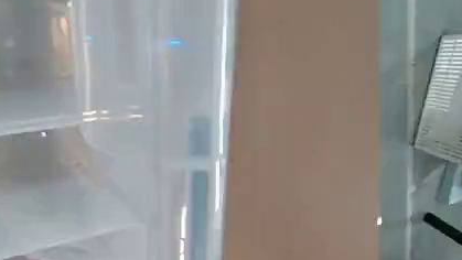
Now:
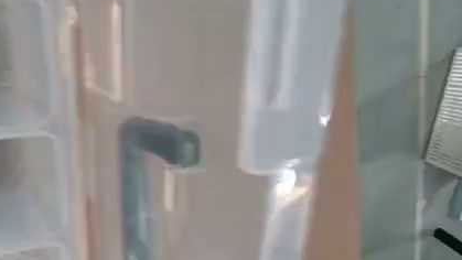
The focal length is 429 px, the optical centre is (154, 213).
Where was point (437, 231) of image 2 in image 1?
[426, 216]
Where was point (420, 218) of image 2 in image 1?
[410, 203]
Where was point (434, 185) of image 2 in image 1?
[423, 171]
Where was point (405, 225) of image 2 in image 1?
[396, 210]
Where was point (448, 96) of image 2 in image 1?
[435, 83]
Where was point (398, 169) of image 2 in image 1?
[389, 155]
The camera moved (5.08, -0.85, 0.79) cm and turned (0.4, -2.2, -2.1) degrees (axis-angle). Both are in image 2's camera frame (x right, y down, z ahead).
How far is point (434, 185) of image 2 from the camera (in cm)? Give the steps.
Match in image 1: (423, 171)
Lens distortion: small
With the camera's turn undone = (423, 171) rotated by (-0.4, 2.2, 2.1) degrees = (448, 183)
Parallax in x = 448 - 434 = 14 px
Pixels from centre = 448 - 154 = 294 px
Depth = (focal length · move right - pixels from centre · move ahead) / parallax = (429 · 5.08 - 294 · 0.79) / 14 = (2179.32 - 232.26) / 14 = 1947.06 / 14 = 139.1 cm
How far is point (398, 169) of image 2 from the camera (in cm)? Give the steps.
Match in image 1: (389, 155)
Lens distortion: small
With the camera's turn undone = (389, 155) rotated by (-0.4, 2.2, 2.1) degrees = (413, 166)
Parallax in x = 413 - 398 = 15 px
Pixels from centre = 413 - 154 = 259 px
Depth = (focal length · move right - pixels from centre · move ahead) / parallax = (429 · 5.08 - 259 · 0.79) / 15 = (2179.32 - 204.61) / 15 = 1974.71 / 15 = 131.6 cm
